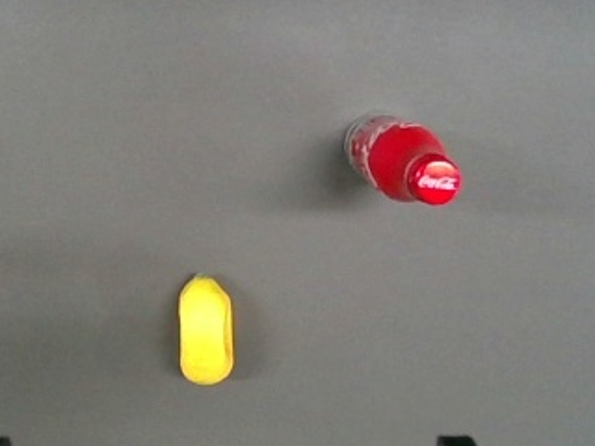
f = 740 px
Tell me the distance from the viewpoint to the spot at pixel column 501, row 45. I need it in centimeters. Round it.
59
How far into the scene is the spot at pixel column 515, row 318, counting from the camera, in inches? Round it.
26
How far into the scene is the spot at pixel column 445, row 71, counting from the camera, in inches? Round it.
23
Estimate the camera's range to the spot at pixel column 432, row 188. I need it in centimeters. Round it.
47
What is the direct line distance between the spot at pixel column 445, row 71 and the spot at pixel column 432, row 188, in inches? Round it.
6
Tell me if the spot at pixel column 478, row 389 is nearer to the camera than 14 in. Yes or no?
No.
